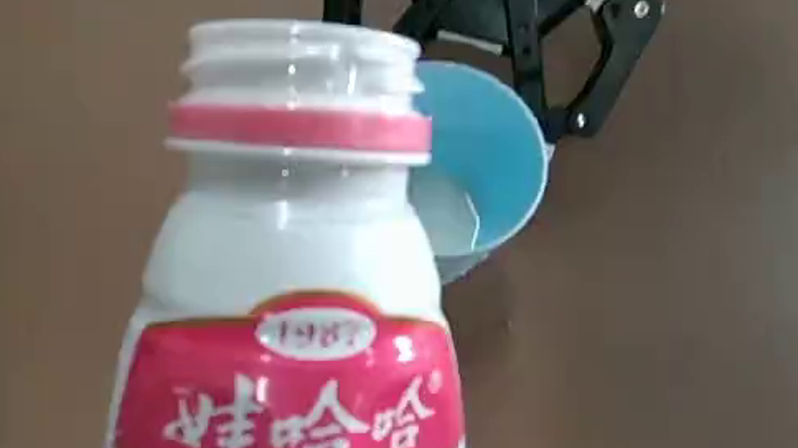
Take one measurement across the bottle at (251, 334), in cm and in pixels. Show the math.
True size ≈ 4.4 cm
Edges: (124, 334), (449, 334)
Size in the image = 449 - 124 = 325 px
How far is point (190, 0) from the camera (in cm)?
34.6
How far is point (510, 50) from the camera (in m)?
0.26
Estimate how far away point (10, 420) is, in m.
0.28
